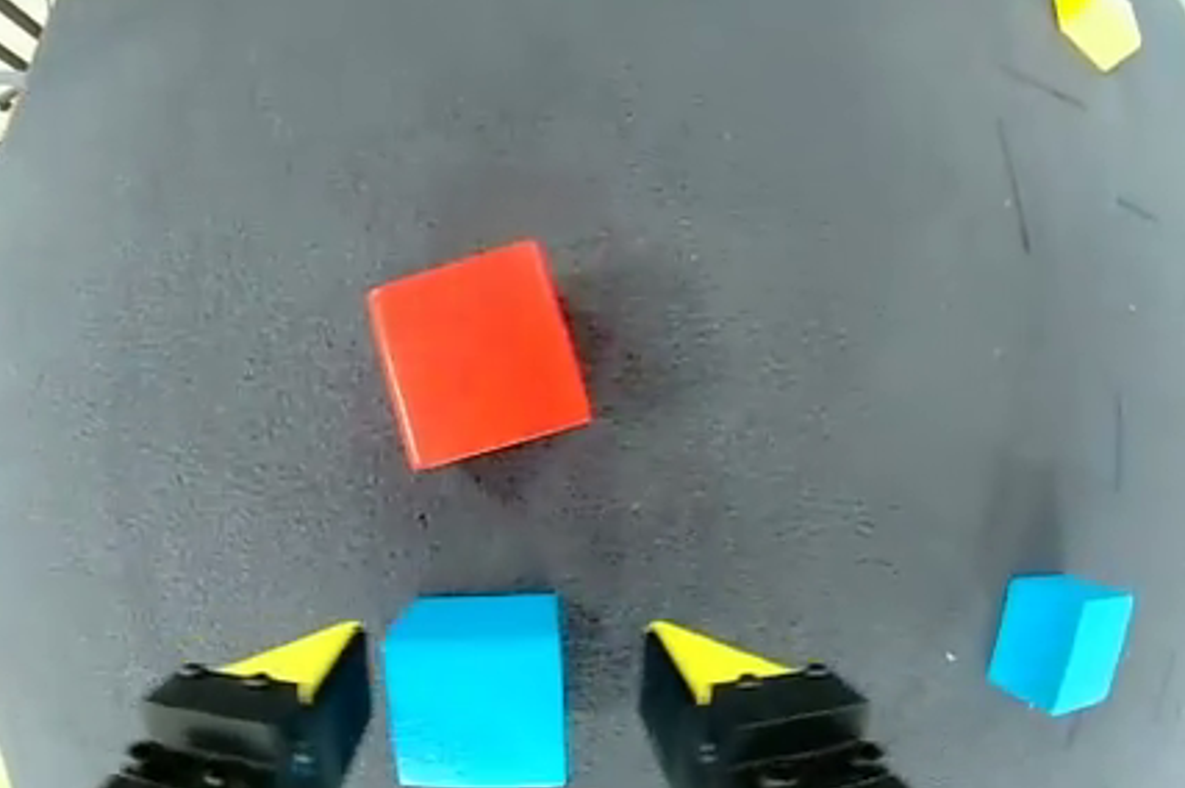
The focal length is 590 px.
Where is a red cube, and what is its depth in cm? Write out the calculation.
Position in the image: (481, 353)
Opposite edges: (386, 383), (570, 328)
Apparent size = √((570 − 386)² + (383 − 328)²) = 192 px
Physical size ≈ 2.9 cm
Depth = focal length × physical size / apparent size = 590 × 2.9 / 192 = 8.9 cm
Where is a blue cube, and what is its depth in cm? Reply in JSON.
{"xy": [475, 692], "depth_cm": 8.4}
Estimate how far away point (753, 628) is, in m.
0.11
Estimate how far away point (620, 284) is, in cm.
11.6
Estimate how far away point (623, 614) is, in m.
0.11
